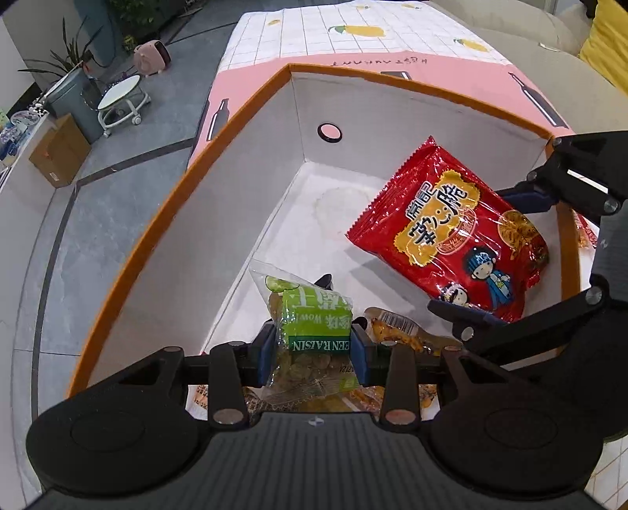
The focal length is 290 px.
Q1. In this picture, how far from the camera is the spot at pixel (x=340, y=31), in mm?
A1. 473 millimeters

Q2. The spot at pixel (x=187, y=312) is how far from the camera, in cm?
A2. 18.0 centimeters

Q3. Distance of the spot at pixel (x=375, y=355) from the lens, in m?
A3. 0.105 meters

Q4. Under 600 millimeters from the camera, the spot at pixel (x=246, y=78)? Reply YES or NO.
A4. YES

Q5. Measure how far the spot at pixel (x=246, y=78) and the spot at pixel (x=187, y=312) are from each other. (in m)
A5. 0.403 meters

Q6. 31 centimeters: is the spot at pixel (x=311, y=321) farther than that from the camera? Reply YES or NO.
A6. NO

